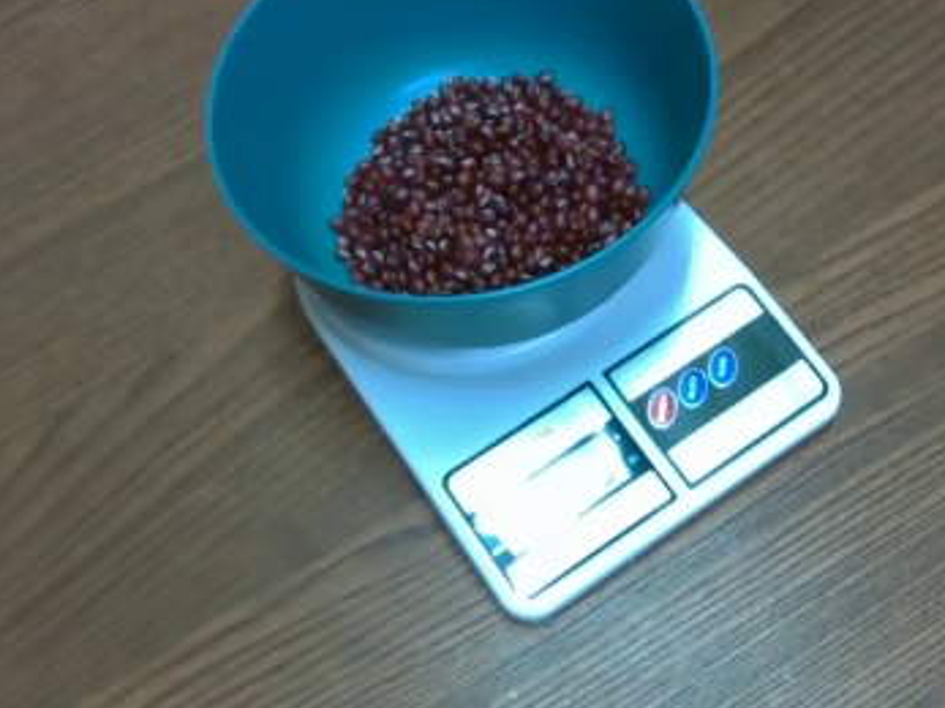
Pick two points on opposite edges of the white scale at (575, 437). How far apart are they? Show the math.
Actual span ~ 15.0 cm
Edge pixels: (407, 461), (727, 248)
Apparent span = sqrt((727 - 407)**2 + (461 - 248)**2) = 384 px
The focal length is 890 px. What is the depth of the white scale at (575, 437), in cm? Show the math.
Distance from the camera = focal length * actual span / apparent span = 890 * 15.0 / 384 = 34.8 cm
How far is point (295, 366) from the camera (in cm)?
36.9
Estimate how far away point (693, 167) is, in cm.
26.5
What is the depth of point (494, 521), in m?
0.320
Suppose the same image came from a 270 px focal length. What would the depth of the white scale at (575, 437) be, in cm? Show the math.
Distance from the camera = focal length * actual span / apparent span = 270 * 15.0 / 384 = 10.5 cm
